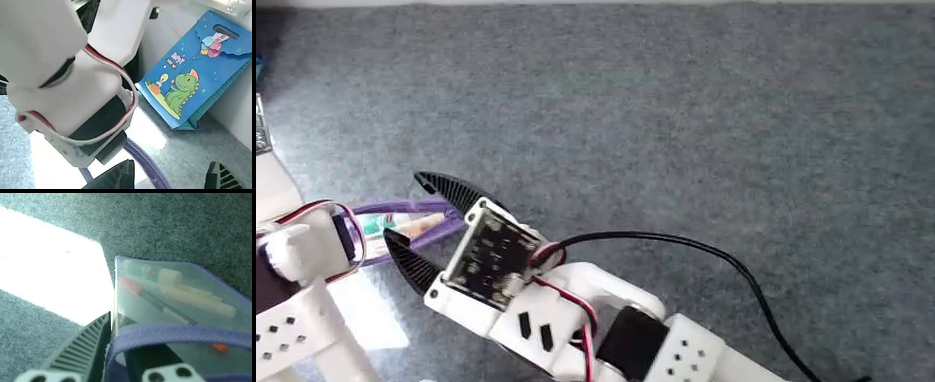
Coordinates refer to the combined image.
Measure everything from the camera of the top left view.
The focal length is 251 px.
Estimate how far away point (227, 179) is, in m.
0.110
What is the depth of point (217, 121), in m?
0.627
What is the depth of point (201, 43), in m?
0.548
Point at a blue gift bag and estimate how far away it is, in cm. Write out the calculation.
Position in the image: (201, 67)
Endpoints: (159, 113), (236, 24)
Apparent size = √((236 − 159)² + (113 − 24)²) = 118 px
True size ≈ 24.6 cm
Distance from the camera = focal length × true size / apparent size = 251 × 24.6 / 118 = 52.3 cm
